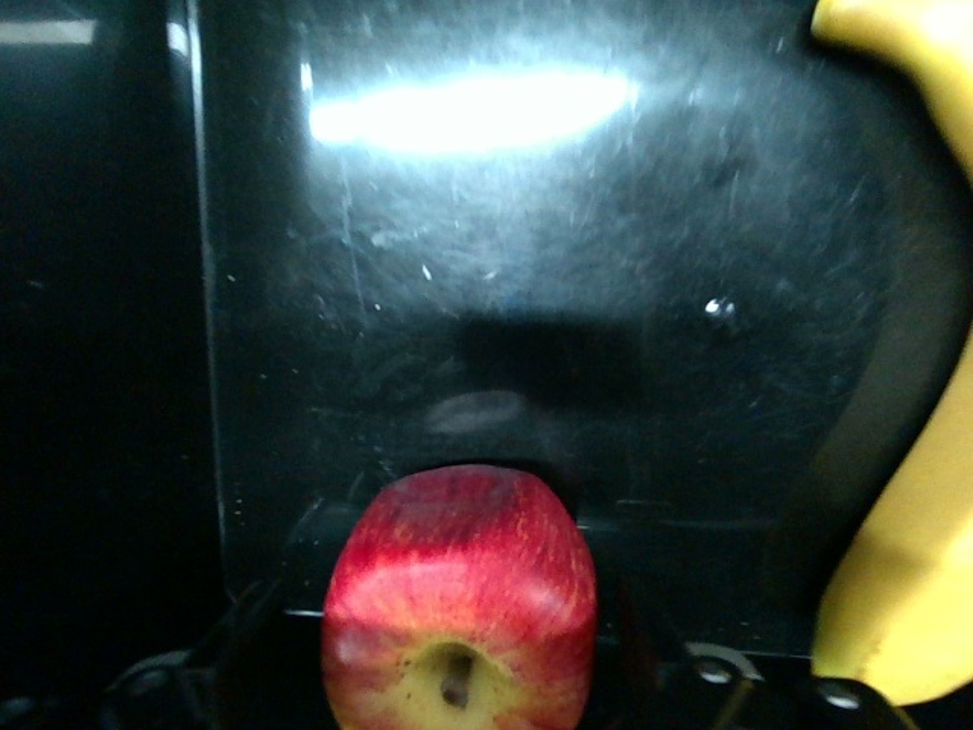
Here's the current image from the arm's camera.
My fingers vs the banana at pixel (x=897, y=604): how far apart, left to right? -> right 115 millimeters
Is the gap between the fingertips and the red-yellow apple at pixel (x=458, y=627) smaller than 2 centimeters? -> no
